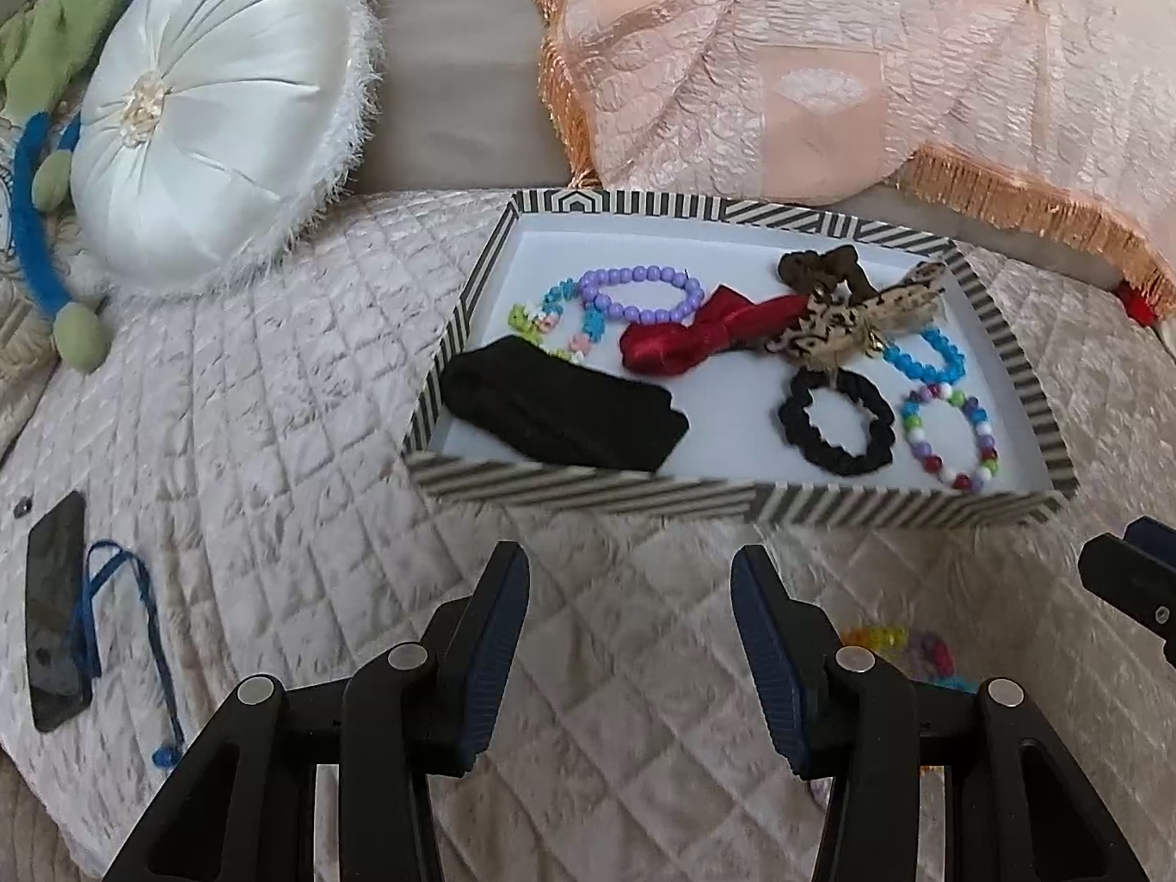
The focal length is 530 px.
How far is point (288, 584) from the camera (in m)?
0.205
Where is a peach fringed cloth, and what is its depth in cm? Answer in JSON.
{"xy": [837, 23], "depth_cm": 29.6}
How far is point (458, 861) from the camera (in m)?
0.138
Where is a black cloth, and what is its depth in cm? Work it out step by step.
Position in the image: (559, 411)
Endpoints: (444, 370), (672, 449)
Size in the image = √((672 - 444)² + (449 - 370)²) = 241 px
Physical size ≈ 11.2 cm
Depth = focal length × physical size / size in the image = 530 × 11.2 / 241 = 24.6 cm
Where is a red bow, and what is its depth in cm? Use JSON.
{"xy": [655, 349], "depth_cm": 25.9}
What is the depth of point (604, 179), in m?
0.400
